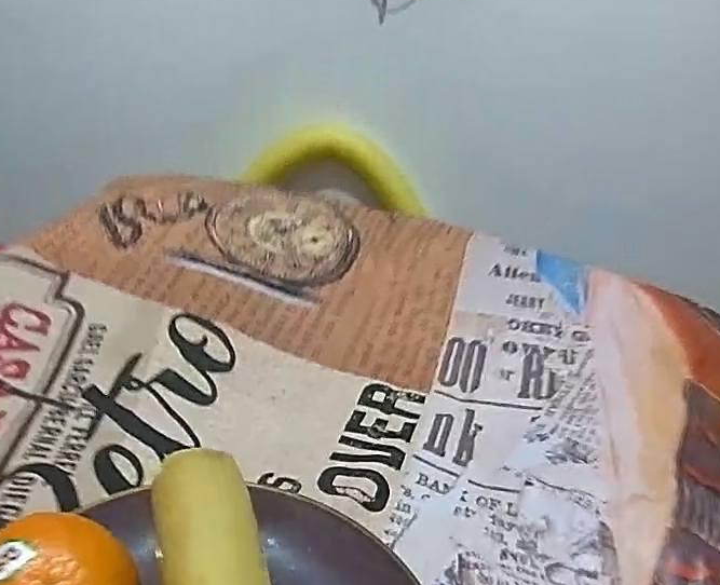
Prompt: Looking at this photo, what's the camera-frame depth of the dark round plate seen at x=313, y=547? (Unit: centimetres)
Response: 27.1

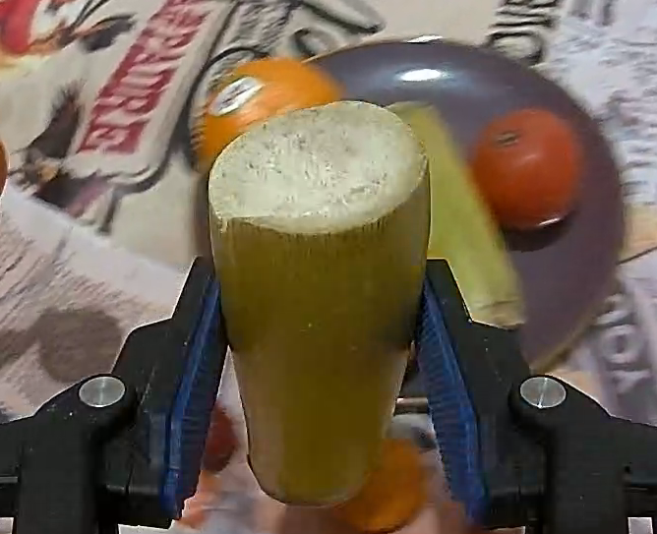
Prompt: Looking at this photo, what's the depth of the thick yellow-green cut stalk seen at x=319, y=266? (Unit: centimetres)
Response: 8.5

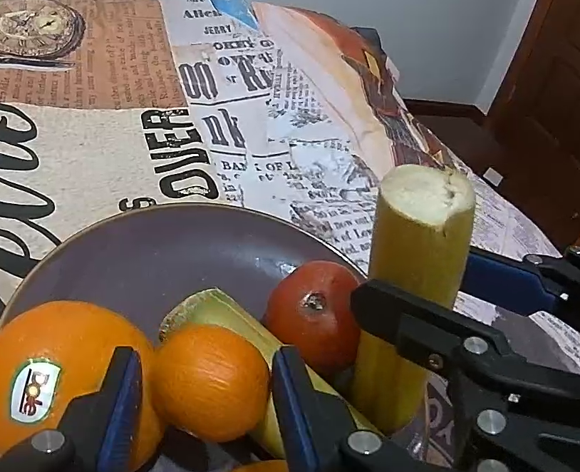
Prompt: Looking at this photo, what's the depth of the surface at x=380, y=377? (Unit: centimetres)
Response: 15.7

